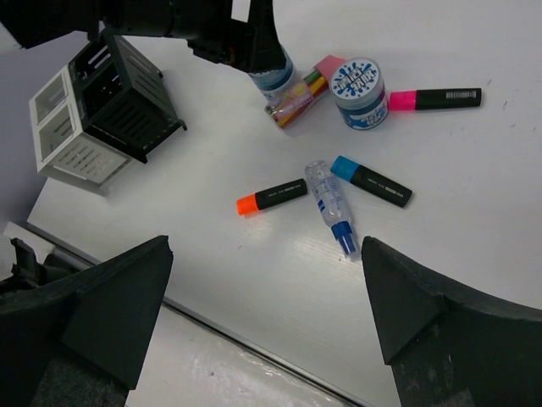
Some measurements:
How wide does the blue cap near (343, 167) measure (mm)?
About 29 mm, judging by the image.
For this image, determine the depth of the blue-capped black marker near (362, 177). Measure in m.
I'd estimate 0.415 m.
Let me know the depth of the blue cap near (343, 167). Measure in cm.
Maybe 42.8 cm.
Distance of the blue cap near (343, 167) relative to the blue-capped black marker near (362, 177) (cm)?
Best guess: 2.8 cm.
